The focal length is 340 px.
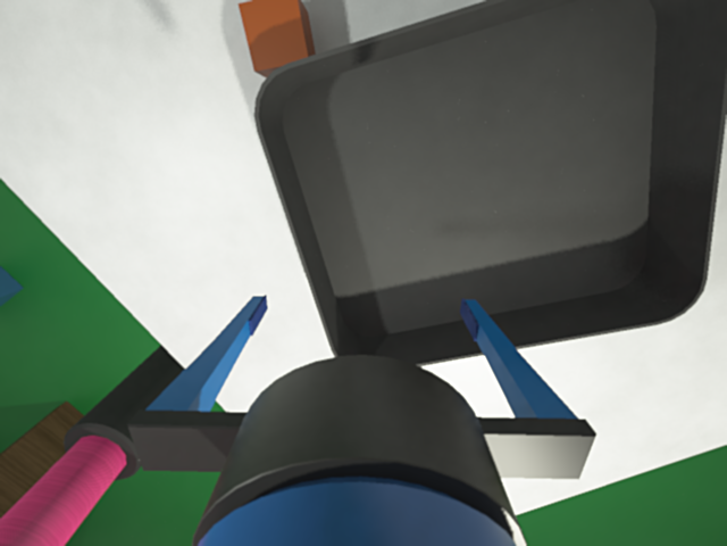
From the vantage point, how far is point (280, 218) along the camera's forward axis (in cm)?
29.7

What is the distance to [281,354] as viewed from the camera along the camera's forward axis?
0.350 metres

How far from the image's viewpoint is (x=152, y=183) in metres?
0.291

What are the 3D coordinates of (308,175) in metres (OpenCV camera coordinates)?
(-0.046, -0.081, 0.279)

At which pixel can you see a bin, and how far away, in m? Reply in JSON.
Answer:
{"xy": [503, 172], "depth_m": 0.270}

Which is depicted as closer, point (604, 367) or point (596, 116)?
point (596, 116)

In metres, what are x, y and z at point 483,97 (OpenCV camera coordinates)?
(0.090, -0.132, 0.252)

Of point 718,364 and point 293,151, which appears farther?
point 718,364

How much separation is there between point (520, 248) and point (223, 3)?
29.8 cm

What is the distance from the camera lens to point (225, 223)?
301 millimetres

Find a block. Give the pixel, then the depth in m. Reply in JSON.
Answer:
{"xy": [276, 33], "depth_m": 0.214}

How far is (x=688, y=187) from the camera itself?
0.233 metres

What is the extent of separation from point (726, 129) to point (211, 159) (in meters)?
0.403

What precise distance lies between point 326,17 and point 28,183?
29.4cm

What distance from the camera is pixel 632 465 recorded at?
38.1 centimetres

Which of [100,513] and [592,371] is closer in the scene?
[592,371]

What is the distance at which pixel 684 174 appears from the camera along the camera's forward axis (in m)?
0.234

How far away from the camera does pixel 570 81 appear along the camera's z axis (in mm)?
245

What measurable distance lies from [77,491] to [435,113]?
0.481 meters
